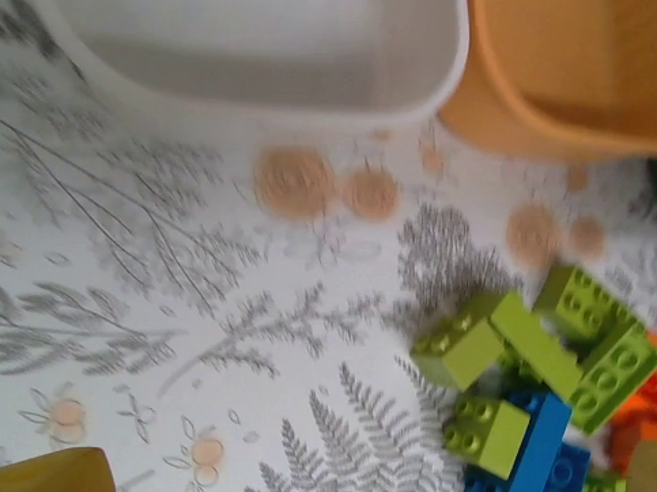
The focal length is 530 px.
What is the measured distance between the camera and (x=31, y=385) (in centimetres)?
21.0

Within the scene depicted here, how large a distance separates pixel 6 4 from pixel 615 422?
0.367 metres

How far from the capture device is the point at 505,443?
0.794 feet

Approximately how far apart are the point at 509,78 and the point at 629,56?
3.47 inches

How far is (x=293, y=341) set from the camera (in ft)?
0.813

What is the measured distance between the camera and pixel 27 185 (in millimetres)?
221

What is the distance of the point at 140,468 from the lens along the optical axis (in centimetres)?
21.8

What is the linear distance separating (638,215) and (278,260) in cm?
24.6

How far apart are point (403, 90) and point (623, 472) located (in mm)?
244

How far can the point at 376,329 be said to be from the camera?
0.862 ft

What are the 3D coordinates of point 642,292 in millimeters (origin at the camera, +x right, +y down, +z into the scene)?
(205, 30, 330)

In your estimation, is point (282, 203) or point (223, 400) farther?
point (282, 203)

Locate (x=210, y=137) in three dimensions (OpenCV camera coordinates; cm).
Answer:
(-5.4, -4.9, 24.9)

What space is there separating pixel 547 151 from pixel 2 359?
26.6cm

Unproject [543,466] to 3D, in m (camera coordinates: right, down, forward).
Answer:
(0.105, 0.108, 0.247)

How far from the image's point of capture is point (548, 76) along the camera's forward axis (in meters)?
0.323

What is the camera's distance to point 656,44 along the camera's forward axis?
1.026 feet

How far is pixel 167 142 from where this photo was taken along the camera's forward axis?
9.54 inches

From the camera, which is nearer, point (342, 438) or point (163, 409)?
point (163, 409)

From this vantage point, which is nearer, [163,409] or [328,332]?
[163,409]

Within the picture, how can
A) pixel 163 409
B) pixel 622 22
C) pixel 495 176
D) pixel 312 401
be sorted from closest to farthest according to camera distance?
pixel 163 409 → pixel 312 401 → pixel 495 176 → pixel 622 22

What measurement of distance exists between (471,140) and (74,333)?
0.209m

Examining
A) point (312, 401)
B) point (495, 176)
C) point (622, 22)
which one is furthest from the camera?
point (622, 22)
